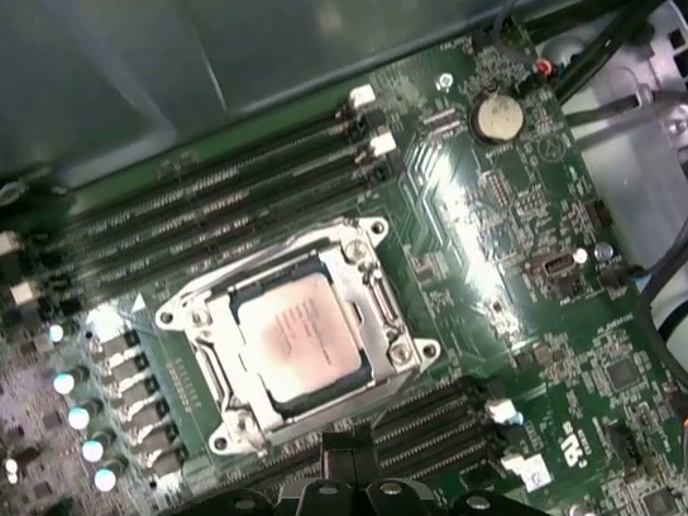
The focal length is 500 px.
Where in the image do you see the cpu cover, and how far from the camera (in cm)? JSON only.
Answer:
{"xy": [210, 288], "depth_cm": 20.1}

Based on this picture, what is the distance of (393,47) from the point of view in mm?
206

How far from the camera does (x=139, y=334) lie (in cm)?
20.0

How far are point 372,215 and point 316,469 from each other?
4.20 inches

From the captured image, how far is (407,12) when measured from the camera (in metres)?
0.178

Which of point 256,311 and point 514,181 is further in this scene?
point 514,181

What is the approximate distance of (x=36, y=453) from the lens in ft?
0.632

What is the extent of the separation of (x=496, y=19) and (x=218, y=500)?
0.639ft

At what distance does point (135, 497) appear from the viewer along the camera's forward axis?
198mm

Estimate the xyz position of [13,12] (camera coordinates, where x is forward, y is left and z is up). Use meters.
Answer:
(0.096, 0.066, 0.050)

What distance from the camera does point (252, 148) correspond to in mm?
205

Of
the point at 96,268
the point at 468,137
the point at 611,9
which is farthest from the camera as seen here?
the point at 611,9

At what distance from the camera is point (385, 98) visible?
0.703ft

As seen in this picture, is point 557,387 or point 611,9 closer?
point 557,387

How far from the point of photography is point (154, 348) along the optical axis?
0.201 metres

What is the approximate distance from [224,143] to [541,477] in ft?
0.638

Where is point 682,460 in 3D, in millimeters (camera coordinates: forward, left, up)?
(224, -147, -89)

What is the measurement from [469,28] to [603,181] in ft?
0.311
